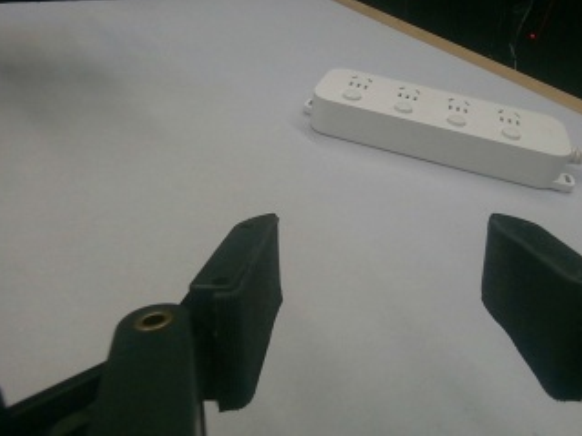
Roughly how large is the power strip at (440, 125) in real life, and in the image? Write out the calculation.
Actual size ≈ 19.4 cm
Edge pixels: (314, 94), (569, 158)
Size in pixels = √((569 - 314)² + (158 - 94)²) = 263 px
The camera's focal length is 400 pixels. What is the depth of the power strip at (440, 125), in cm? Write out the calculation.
Depth = focal length × actual size / size in pixels = 400 × 19.4 / 263 = 29.5 cm
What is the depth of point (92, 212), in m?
0.229
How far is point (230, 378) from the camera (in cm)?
6.9
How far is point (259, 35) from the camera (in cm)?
47.8
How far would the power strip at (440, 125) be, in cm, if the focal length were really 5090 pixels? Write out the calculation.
Depth = focal length × actual size / size in pixels = 5090 × 19.4 / 263 = 375.5 cm
